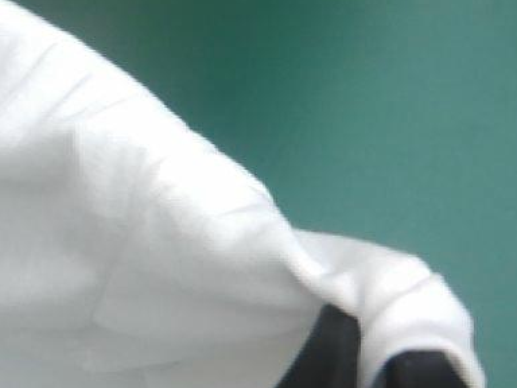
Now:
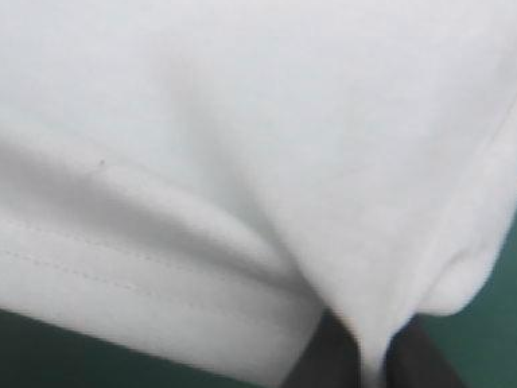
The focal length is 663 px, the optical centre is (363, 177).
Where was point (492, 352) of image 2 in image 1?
out of view
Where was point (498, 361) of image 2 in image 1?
out of view
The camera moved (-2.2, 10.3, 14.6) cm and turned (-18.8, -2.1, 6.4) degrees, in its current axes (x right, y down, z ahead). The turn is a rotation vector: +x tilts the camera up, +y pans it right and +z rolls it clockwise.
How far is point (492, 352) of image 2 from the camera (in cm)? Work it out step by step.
In image 1: out of view, so can't triangulate
Depth by eye ≈ 22.8 cm
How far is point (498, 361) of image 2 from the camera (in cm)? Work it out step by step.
In image 1: out of view, so can't triangulate
Depth by eye ≈ 22.8 cm
